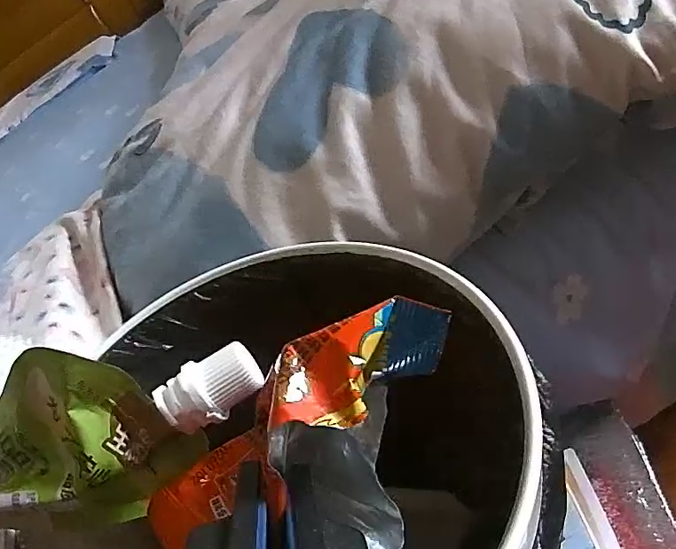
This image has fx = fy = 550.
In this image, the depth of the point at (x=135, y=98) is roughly 106.7 cm.
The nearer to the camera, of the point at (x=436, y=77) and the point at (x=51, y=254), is the point at (x=436, y=77).
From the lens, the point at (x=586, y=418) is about 50.9 cm away.
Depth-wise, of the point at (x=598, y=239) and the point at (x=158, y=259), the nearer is the point at (x=158, y=259).
